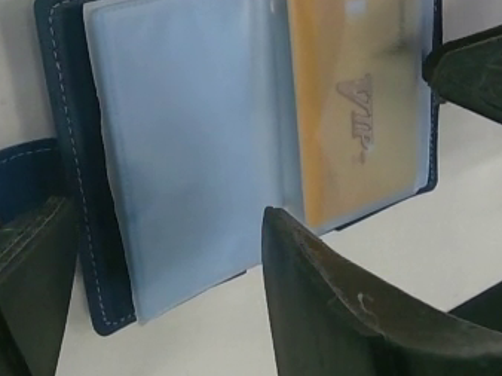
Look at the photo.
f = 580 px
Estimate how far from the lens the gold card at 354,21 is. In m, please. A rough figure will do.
Approx. 0.19 meters.
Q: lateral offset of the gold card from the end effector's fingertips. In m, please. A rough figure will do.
0.06 meters right.
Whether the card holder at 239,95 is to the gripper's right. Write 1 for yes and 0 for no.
1
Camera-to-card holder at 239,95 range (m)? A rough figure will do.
Approx. 0.18 meters.
